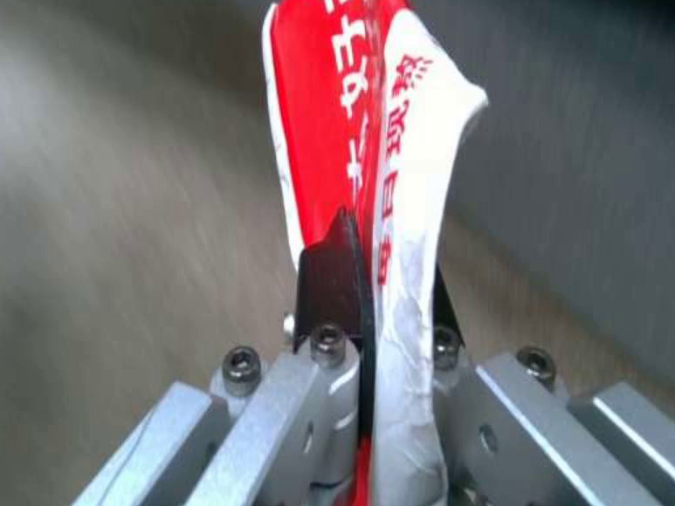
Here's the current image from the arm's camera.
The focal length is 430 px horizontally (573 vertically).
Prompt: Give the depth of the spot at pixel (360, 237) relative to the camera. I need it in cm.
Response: Around 12.2 centimeters.

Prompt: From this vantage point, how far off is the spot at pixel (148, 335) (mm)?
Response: About 411 millimeters from the camera.

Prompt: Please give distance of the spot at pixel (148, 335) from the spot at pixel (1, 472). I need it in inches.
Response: Roughly 6.1 inches in a straight line.

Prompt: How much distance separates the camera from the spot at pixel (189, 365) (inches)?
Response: Depth: 16.0 inches.

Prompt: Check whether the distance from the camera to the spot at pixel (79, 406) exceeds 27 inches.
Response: No.

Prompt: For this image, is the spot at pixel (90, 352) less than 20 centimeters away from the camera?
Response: No.

